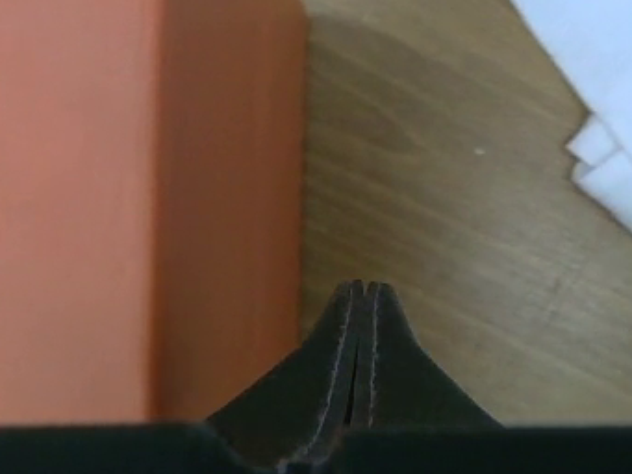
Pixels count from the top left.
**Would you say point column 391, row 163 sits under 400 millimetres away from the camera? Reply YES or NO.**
YES.

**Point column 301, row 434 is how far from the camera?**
78 millimetres.

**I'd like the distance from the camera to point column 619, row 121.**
241 millimetres.

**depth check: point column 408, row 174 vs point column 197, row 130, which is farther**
Point column 408, row 174.

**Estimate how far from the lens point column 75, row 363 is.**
127 millimetres.

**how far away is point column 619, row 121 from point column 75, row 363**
194 millimetres.

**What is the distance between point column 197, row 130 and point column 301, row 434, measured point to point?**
80 millimetres.

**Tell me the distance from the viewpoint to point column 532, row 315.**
257 millimetres.

